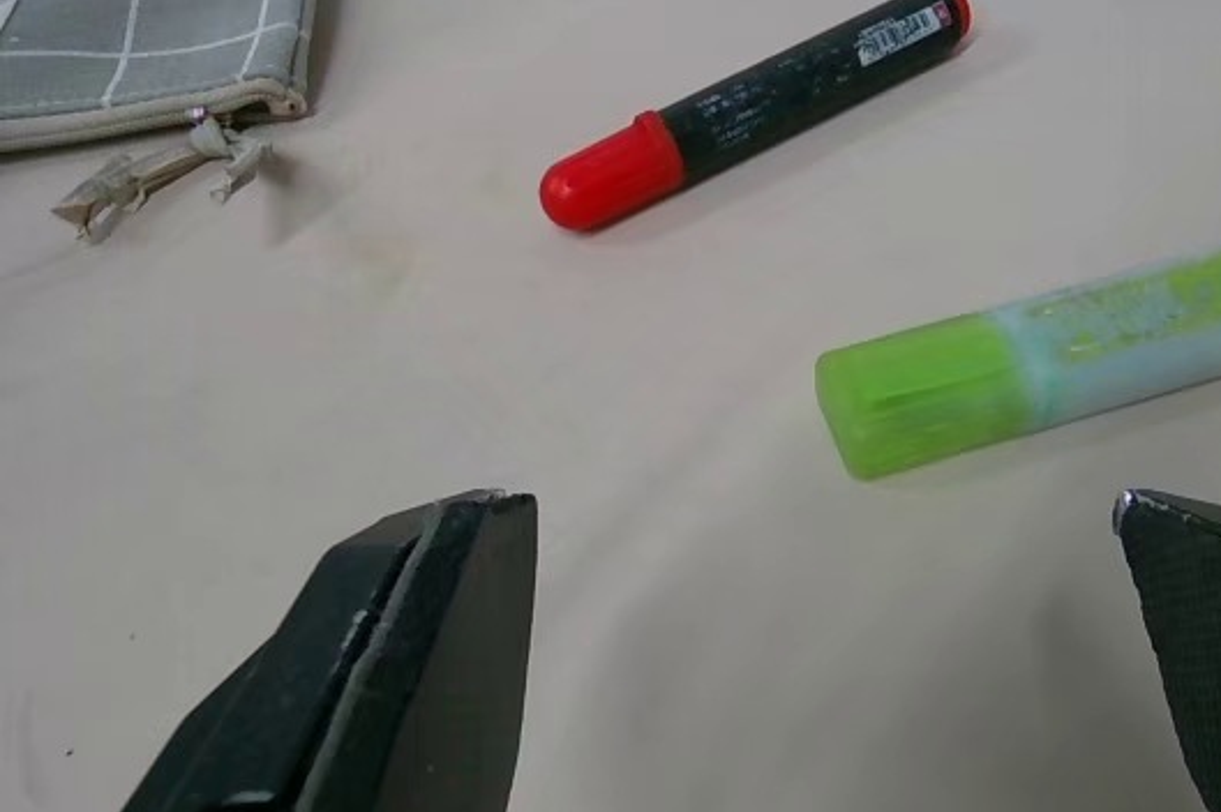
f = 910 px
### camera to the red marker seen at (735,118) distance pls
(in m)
About 0.217 metres.

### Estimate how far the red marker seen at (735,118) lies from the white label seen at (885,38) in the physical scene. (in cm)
About 4.7 centimetres.

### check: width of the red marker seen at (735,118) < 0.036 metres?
Yes.

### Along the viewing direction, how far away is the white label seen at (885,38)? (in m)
About 0.229 metres.

